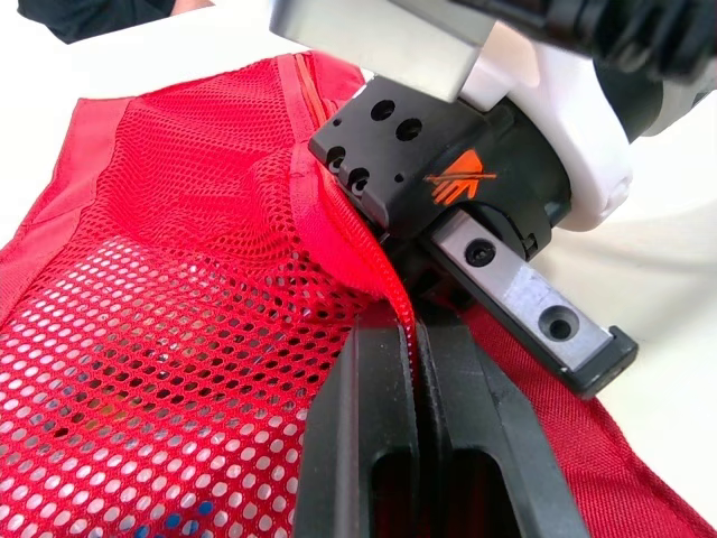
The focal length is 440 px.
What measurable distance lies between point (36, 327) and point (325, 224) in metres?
0.10

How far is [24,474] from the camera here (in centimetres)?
10.1

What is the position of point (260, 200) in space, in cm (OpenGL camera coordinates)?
(-3.2, 2.2, -14.1)

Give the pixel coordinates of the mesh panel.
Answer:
(168,337)

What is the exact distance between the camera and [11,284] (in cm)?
15.7

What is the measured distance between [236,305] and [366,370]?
2.50 inches

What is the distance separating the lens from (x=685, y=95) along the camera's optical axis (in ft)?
0.34

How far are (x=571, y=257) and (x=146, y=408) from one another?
14.4 centimetres

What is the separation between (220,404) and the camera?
0.338 feet

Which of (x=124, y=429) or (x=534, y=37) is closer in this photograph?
(x=534, y=37)

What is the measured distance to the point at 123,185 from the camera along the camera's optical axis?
18.7 centimetres

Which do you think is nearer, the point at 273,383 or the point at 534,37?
the point at 534,37

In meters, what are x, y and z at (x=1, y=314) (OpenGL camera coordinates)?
(-0.117, -0.014, -0.142)

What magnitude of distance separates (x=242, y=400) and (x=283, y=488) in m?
0.02

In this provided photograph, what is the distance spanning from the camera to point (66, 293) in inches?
5.53

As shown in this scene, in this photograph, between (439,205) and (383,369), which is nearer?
(383,369)

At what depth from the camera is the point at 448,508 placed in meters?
0.06

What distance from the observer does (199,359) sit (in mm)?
109
